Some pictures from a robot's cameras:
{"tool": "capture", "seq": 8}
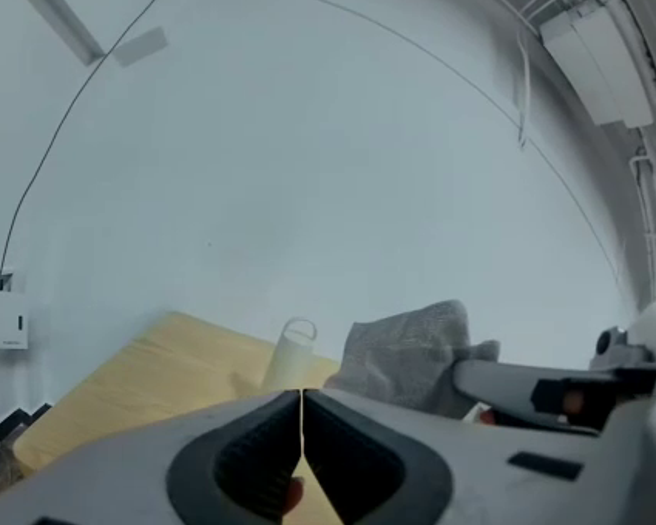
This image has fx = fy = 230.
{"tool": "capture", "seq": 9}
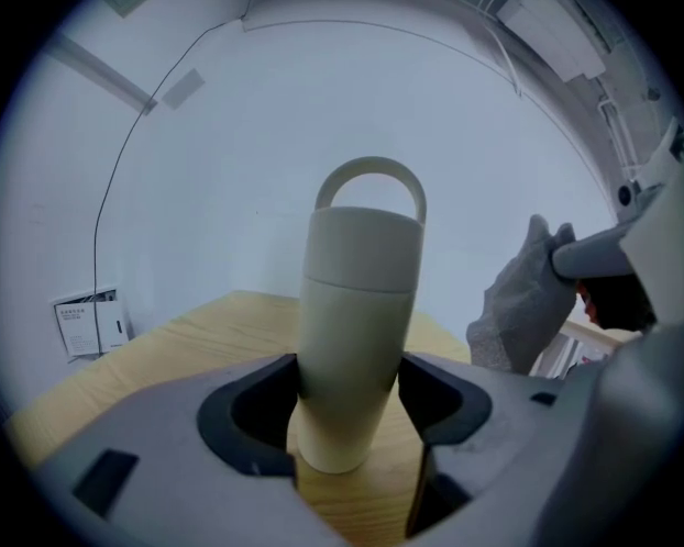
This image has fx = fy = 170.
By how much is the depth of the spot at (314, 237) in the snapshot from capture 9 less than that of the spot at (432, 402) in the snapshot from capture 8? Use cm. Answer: 6.2cm.
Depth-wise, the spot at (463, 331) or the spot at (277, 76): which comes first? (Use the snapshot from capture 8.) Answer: The spot at (463, 331).
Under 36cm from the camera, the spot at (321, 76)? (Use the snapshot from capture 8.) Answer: No.
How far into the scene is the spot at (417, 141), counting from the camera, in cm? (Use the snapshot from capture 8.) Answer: Approximately 84.0cm.
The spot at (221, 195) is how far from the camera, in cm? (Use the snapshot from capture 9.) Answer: Approximately 43.5cm.
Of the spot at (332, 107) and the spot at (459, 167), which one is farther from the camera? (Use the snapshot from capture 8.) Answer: The spot at (459, 167).
